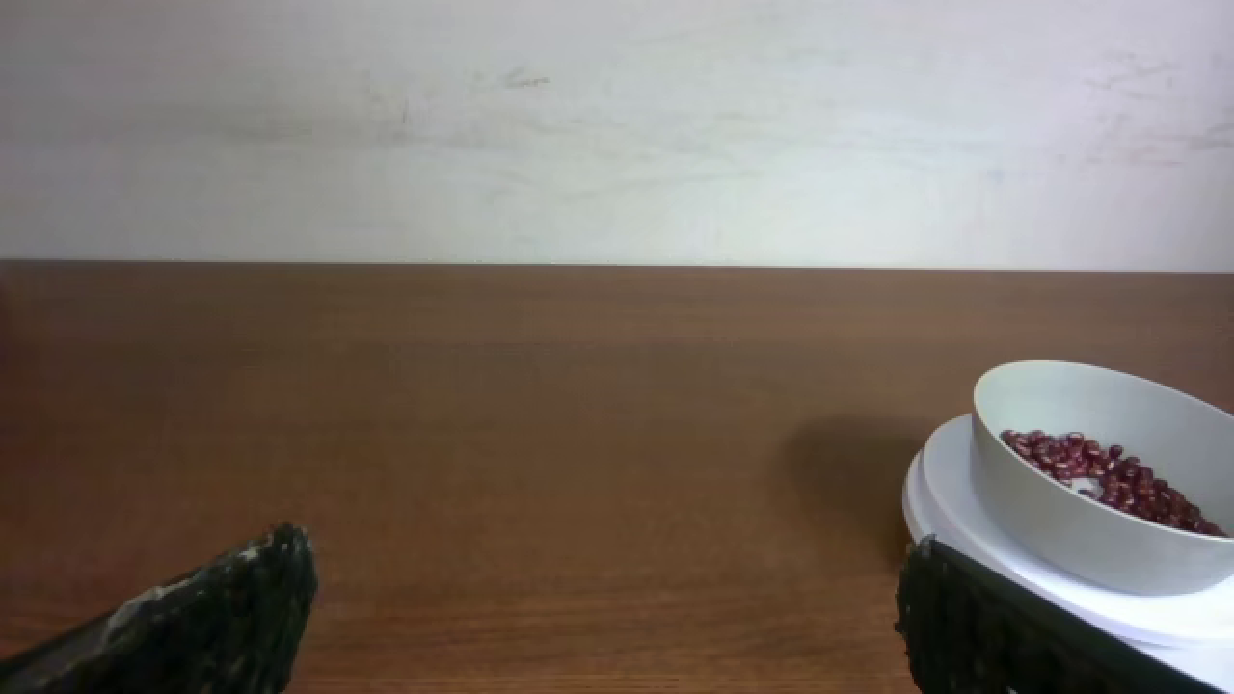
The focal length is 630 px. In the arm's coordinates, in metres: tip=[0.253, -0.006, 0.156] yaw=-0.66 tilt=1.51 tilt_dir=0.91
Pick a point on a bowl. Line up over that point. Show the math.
Bowl: at (1132, 556)
Spot straight below the gripper: below the image
Error right in the image: about 0.201 m
Error up in the image: about 0.103 m
Image right, in the arm's axes = (cos(yaw), sin(yaw)) = (cos(-0.66), sin(-0.66)) = (0.790, -0.613)
Image up, in the arm's axes = (-sin(yaw), cos(yaw)) = (0.613, 0.790)
Move = error right * image right + error up * image up = 0.201 * (0.790, -0.613) + 0.103 * (0.613, 0.790) = (0.222, -0.042) m
Target = tip + move = (0.253, -0.006) + (0.222, -0.042) = (0.475, -0.048) m
Length of the move = sqrt(0.222^2 + (-0.042)^2) = 0.226 m
Already lined up (within 0.02 m)? 0.226 >= 0.02, so no
